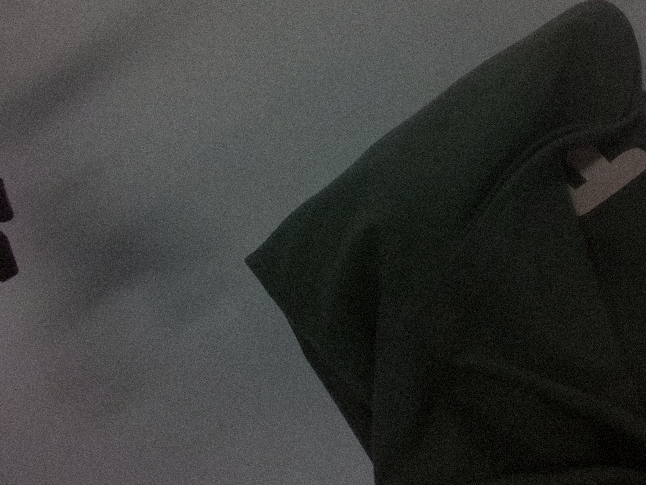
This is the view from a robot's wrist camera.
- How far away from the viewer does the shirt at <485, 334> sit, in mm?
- 237mm
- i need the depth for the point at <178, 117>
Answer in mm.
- 401mm
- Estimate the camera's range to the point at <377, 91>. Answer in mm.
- 367mm
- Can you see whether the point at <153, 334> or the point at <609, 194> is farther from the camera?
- the point at <153, 334>
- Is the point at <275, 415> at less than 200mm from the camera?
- no
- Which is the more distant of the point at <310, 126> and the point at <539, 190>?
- the point at <310, 126>
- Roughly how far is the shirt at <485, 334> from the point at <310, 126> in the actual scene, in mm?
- 183mm
